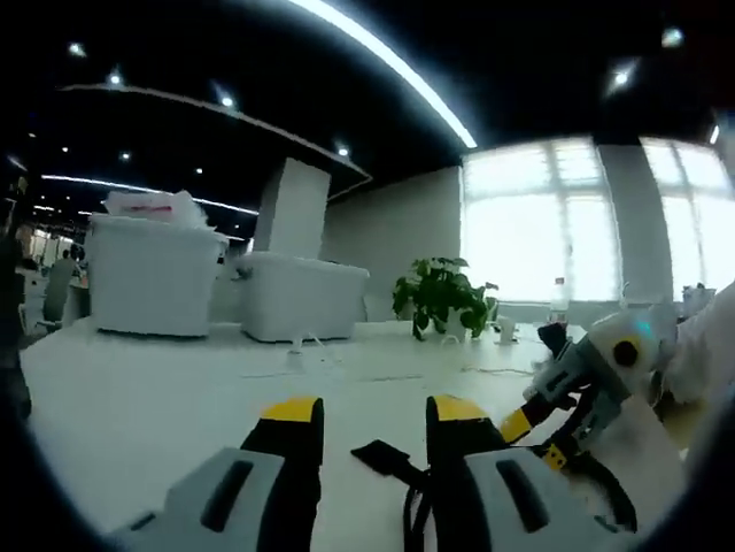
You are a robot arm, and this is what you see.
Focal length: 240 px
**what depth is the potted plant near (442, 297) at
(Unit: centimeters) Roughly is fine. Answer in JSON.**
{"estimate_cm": 84}

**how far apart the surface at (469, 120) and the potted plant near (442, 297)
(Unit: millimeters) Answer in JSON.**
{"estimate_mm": 2400}

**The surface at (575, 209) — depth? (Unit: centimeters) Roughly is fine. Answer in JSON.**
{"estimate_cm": 174}

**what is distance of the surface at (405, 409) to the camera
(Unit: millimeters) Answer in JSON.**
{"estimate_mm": 287}

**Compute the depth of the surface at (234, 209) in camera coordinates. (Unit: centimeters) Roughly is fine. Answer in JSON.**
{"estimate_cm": 447}

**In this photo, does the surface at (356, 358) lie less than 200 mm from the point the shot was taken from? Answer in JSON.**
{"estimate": false}

